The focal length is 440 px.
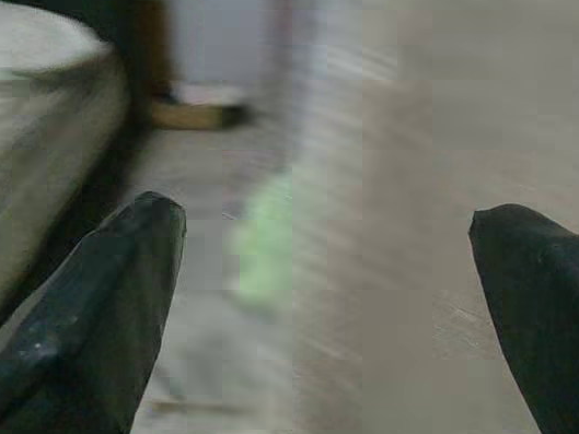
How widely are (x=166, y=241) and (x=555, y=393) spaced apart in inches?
2.82

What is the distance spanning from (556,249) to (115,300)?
0.225 ft

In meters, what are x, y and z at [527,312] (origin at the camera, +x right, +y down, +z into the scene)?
(0.041, 0.016, 0.078)

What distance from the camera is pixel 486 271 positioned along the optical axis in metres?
0.096

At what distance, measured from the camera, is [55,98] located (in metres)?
0.948

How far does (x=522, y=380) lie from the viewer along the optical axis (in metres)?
0.082

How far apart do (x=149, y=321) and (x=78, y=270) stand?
0.017 m

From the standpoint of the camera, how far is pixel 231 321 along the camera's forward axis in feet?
3.153

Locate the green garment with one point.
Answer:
(265, 246)

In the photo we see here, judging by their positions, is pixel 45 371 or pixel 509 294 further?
pixel 509 294

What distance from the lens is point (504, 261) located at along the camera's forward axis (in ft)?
0.282

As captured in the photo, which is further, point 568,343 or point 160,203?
point 160,203

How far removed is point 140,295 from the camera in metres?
0.074

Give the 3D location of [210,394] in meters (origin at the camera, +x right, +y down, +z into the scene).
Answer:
(-0.152, 0.340, 0.874)

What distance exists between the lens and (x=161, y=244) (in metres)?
0.084

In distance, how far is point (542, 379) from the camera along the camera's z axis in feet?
0.244

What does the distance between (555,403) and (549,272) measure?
0.021m

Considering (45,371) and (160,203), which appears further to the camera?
(160,203)
